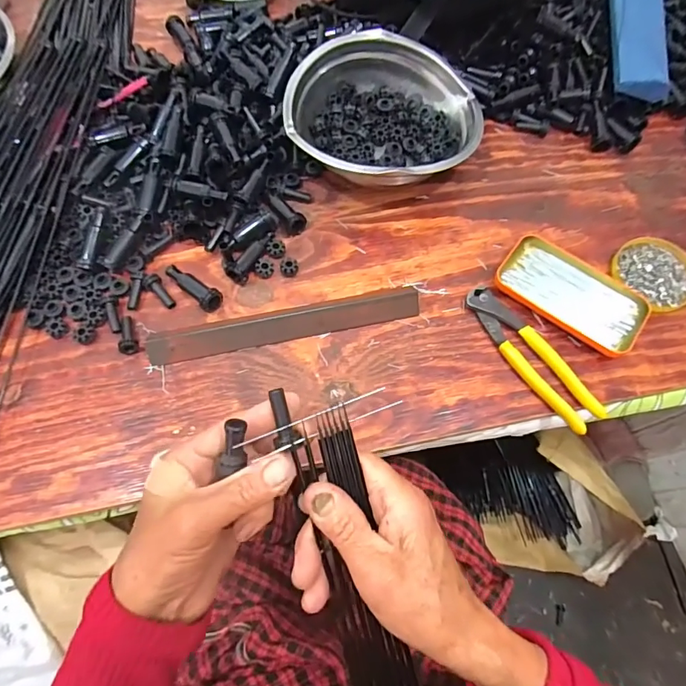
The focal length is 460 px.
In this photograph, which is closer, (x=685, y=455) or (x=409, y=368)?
(x=409, y=368)

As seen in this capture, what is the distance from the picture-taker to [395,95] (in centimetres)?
55.7

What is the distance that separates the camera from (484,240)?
0.511 metres

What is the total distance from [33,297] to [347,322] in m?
0.311

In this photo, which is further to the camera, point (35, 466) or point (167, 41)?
point (167, 41)

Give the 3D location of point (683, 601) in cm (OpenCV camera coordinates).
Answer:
(79.7, 60.4, 107.8)

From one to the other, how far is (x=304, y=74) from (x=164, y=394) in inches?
14.24

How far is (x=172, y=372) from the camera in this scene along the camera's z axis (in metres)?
0.439

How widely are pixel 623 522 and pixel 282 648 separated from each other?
89.1cm

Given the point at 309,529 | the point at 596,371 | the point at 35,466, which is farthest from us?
the point at 596,371

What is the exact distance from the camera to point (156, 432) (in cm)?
42.0

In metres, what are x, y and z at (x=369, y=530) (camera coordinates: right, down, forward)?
(0.015, 0.106, 0.261)

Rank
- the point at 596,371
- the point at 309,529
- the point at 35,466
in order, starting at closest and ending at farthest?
1. the point at 309,529
2. the point at 35,466
3. the point at 596,371

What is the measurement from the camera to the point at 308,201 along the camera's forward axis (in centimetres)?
52.3

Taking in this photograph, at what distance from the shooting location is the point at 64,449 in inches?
16.19

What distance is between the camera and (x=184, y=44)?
0.610 m

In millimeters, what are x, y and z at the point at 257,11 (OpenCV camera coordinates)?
(-119, -462, 641)

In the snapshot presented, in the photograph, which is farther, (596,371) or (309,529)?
(596,371)

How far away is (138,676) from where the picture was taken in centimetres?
24.9

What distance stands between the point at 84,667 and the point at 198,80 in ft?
1.905

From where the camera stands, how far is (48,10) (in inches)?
24.73

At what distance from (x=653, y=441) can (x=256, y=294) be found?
1.085m

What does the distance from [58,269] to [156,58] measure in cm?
32.8
